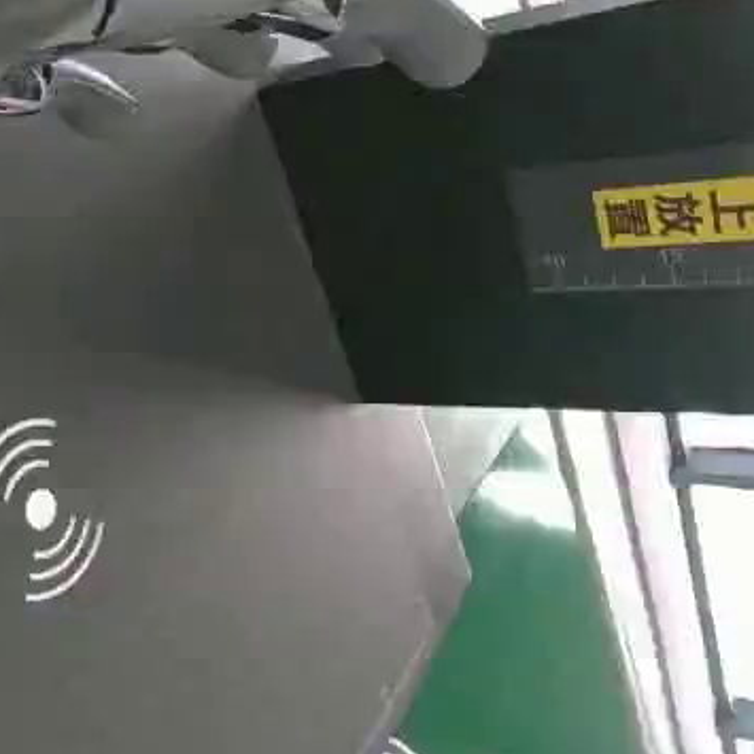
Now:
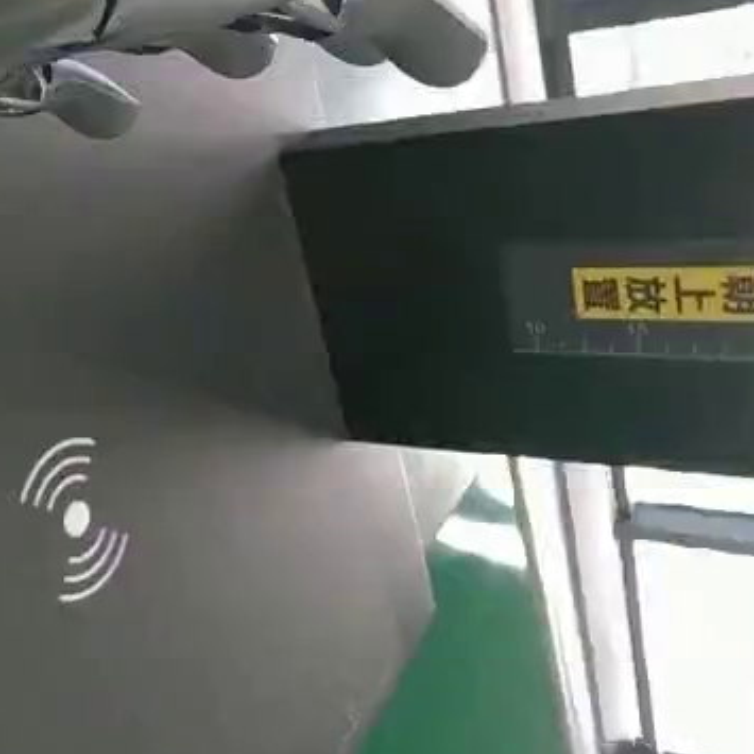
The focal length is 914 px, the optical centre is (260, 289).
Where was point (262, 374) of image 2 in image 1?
[255, 337]
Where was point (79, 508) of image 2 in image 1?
[43, 498]
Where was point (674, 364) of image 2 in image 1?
[716, 292]
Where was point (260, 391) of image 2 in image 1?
[254, 355]
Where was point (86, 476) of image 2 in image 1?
[47, 461]
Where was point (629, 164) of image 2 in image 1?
[650, 63]
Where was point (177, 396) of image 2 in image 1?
[154, 365]
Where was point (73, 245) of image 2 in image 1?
[12, 201]
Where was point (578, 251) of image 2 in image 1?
[597, 171]
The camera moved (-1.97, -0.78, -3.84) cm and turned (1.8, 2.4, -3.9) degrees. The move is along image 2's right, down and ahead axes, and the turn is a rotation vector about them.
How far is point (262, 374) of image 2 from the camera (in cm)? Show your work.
Match in image 1: (255, 337)
Lens distortion: small
With the camera's turn undone = (255, 337) rotated by (-1.8, -2.4, 3.9) degrees = (212, 364)
Parallax in x = 212 − 262 = -50 px
Pixels from centre = 212 − 260 = -48 px
Depth = (focal length × move right − pixels from centre × move ahead) / parallax = (914 × (-1.97) − (-48) × (-3.84)) / (-50) = (-1800.58 − 184.32) / (-50) = -1984.9 / (-50) = 39.7 cm
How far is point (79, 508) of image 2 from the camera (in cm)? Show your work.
Match in image 1: (43, 498)
Lens distortion: small
With the camera's turn undone = (43, 498) rotated by (-1.8, -2.4, 3.9) degrees = (-15, 514)
Parallax in x = -15 − 79 = -94 px
Pixels from centre = -15 − 260 = -275 px
Depth = (focal length × move right − pixels from centre × move ahead) / parallax = (914 × (-1.97) − (-275) × (-3.84)) / (-94) = (-1800.58 − 1056) / (-94) = -2856.58 / (-94) = 30.4 cm
